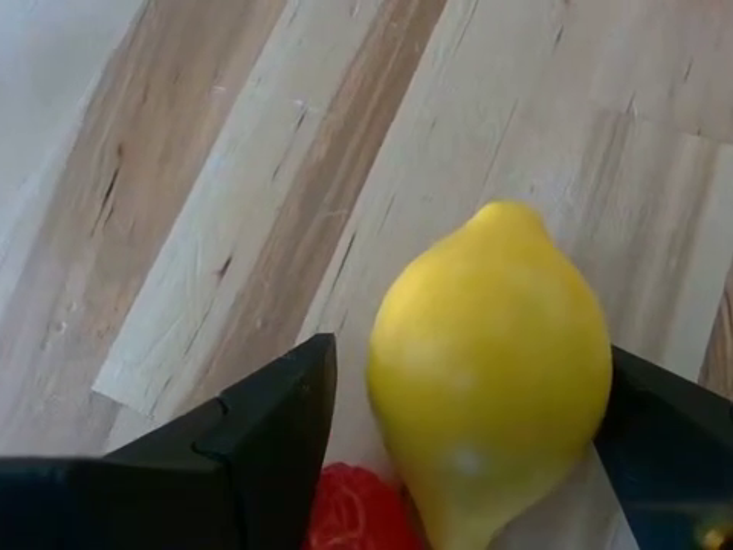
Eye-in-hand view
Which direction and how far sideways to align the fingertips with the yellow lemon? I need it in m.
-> right 0.002 m
